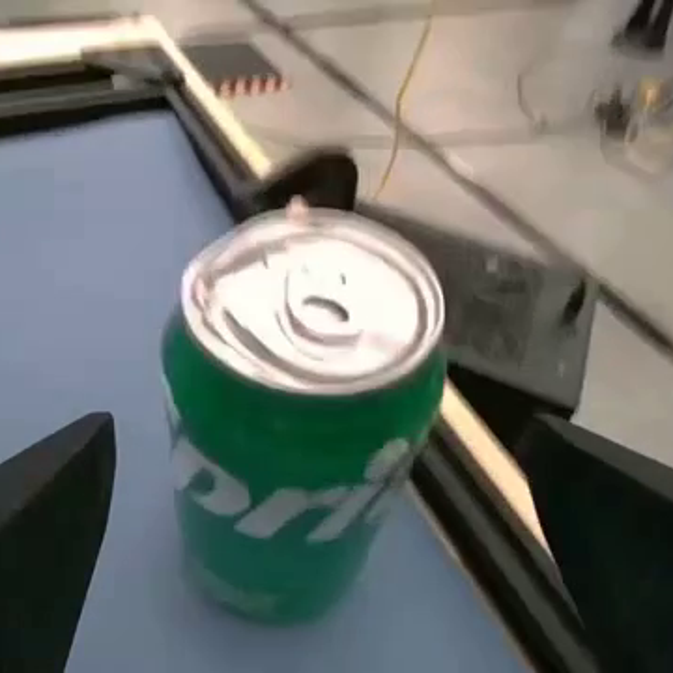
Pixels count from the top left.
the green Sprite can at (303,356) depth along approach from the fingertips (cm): 1
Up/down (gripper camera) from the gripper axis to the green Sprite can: up
